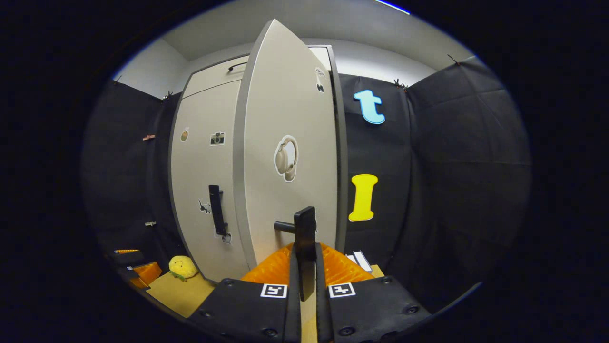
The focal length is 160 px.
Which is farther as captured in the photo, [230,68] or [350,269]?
[230,68]

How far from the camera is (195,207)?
36.1cm

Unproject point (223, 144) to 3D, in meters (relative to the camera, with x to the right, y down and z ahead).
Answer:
(-0.207, -0.088, 0.342)

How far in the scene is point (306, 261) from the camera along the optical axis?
0.111 m

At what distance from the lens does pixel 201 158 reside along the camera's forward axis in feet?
1.141

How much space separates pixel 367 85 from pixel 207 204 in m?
1.171

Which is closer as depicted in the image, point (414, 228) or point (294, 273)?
point (294, 273)

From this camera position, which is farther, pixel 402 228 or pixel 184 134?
pixel 402 228

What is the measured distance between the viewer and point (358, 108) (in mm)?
841

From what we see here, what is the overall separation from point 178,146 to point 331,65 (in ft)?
1.744

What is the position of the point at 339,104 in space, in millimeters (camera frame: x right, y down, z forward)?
(82, -189, 320)

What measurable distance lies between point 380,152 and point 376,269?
834mm

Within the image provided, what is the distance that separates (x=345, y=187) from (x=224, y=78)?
1.640 ft

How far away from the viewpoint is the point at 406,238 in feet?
2.620

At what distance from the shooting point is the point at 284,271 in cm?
8.8

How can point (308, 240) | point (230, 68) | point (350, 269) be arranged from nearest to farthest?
point (350, 269) → point (308, 240) → point (230, 68)

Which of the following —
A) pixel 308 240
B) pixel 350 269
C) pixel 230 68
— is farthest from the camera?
pixel 230 68

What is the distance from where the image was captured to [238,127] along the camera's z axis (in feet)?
0.422

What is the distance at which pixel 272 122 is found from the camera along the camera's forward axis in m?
0.151

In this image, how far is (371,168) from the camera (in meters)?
0.860

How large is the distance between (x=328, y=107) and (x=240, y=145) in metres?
0.236

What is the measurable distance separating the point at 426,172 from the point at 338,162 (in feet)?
2.445

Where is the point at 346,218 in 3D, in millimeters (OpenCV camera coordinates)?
(94, 113, 329)
